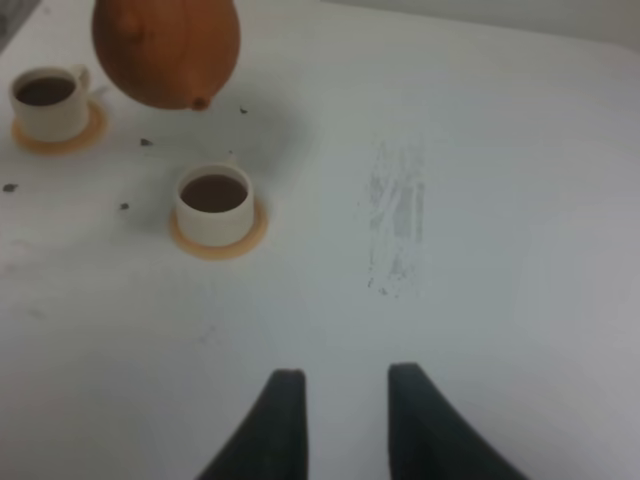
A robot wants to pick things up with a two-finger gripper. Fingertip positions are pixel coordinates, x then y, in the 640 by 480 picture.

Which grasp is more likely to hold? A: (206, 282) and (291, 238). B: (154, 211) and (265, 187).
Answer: B

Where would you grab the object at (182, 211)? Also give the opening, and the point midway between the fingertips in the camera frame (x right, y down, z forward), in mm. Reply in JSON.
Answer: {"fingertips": [[163, 219], [266, 213]], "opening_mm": 77, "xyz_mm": [-80, -19, 459]}

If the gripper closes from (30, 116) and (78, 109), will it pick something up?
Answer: No

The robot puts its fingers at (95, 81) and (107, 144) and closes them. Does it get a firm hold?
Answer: No

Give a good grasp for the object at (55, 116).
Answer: [[3, 123], [103, 103]]

